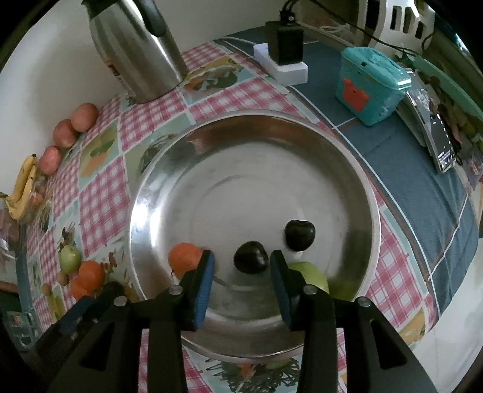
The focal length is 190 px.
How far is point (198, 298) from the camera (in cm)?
7.4
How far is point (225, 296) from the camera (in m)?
0.154
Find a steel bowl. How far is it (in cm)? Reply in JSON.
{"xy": [356, 187], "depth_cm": 13.5}
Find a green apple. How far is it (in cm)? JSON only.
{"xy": [311, 273], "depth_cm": 12.0}
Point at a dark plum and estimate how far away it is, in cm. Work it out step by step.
Position in the image: (251, 258)
Opposite edges: (250, 241), (250, 274)
Apparent size = 274 - 241 = 33 px
Real size ≈ 2.7 cm
Depth = focal length * real size / apparent size = 190 * 2.7 / 33 = 15.5 cm
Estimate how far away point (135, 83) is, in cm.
22.0
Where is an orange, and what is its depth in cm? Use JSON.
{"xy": [185, 261], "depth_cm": 14.1}
